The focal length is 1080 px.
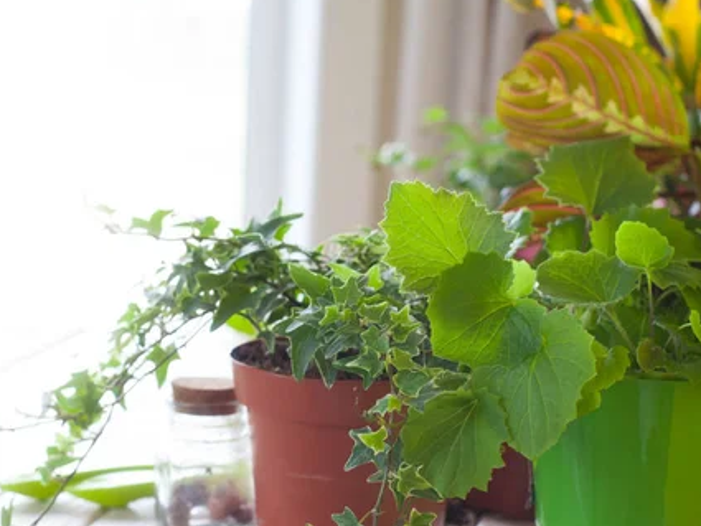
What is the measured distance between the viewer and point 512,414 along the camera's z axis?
50 cm

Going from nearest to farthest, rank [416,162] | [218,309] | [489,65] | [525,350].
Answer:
[525,350] → [218,309] → [416,162] → [489,65]

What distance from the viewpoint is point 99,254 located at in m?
1.22

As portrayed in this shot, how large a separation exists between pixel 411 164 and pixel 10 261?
1.79 feet

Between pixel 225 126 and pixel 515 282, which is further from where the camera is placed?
pixel 225 126

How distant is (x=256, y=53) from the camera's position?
154 centimetres

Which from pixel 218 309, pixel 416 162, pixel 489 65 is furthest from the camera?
pixel 489 65

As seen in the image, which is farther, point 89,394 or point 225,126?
point 225,126

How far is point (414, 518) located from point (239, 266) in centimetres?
20

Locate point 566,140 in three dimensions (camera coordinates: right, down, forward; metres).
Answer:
(0.15, -0.09, 0.78)

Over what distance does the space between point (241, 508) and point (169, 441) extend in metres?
0.07

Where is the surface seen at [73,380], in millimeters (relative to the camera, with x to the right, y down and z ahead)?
(-166, 70, 646)

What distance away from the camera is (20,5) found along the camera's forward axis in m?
1.04

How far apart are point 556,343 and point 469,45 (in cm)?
156

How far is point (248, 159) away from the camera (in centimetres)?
158

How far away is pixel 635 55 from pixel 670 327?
285mm

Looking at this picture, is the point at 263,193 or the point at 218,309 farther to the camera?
the point at 263,193

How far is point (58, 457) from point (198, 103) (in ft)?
2.69

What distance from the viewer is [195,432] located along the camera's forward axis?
71 cm

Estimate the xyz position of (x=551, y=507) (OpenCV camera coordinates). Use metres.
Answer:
(0.11, 0.14, 0.62)

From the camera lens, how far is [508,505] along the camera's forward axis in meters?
0.74

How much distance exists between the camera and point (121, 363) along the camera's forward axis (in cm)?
67

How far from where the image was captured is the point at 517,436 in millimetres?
496
